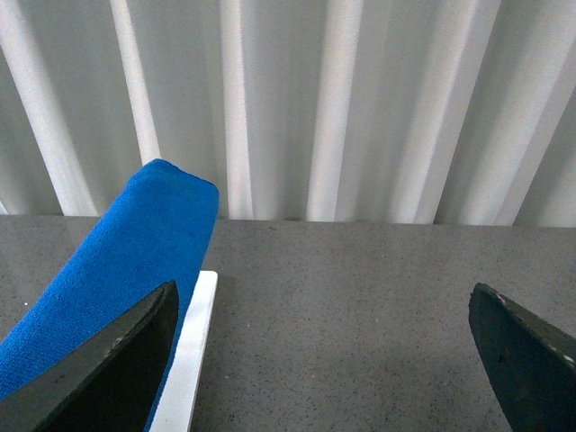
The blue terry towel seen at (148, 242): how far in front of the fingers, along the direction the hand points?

19.2 cm.

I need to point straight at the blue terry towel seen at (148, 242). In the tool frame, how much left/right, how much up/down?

Left by 13.3 cm, then down by 10.8 cm.

